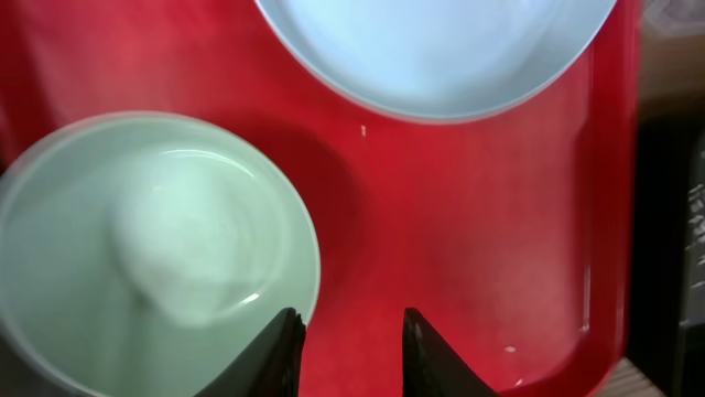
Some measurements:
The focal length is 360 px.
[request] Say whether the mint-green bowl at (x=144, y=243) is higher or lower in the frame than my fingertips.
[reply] higher
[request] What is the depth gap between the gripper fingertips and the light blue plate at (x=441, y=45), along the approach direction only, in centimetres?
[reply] 12.5
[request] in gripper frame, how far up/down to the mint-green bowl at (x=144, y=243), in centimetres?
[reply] down 2.1
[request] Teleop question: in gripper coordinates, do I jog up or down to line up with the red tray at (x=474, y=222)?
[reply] down
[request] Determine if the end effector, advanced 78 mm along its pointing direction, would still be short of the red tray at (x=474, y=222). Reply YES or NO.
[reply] YES
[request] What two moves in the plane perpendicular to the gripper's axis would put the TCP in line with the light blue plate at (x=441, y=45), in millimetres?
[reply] right 45 / up 63
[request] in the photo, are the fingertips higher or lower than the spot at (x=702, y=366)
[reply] higher
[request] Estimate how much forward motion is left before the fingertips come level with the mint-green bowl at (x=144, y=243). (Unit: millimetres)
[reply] 72
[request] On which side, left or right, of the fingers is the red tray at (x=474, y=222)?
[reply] right
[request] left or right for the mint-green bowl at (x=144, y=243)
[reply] left
